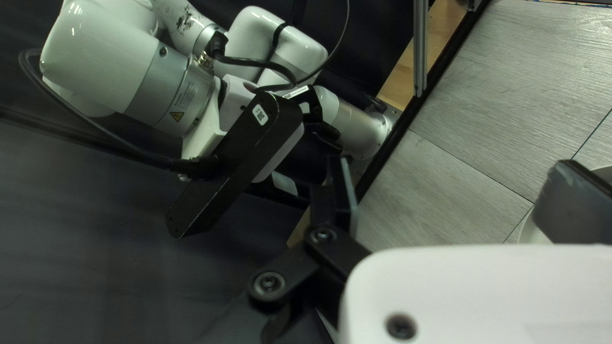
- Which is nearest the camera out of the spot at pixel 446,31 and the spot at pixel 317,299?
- the spot at pixel 317,299
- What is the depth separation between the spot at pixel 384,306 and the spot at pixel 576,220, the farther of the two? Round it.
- around 2 inches
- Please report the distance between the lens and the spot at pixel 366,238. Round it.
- around 30 inches
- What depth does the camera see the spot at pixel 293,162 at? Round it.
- around 47 inches
